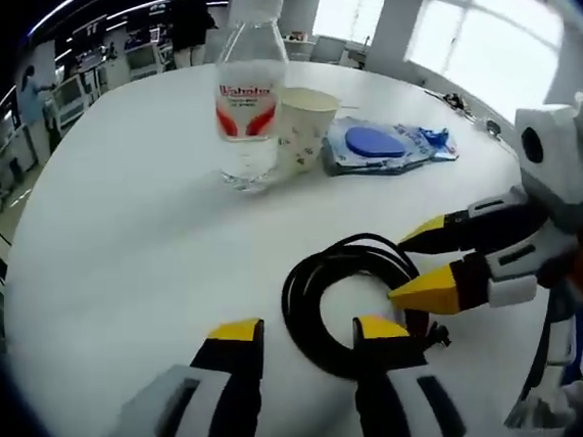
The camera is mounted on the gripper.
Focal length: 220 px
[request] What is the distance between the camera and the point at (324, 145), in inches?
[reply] 10.8 in or so.
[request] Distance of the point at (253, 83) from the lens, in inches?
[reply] I'd estimate 4.9 in.
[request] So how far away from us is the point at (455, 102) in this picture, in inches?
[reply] It's roughly 39.7 in from the lens.
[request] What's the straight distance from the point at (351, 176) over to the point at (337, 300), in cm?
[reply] My estimate is 15.4 cm.
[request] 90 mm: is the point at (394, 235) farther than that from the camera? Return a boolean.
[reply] true
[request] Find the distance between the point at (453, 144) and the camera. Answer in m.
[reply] I'd say 0.372 m.
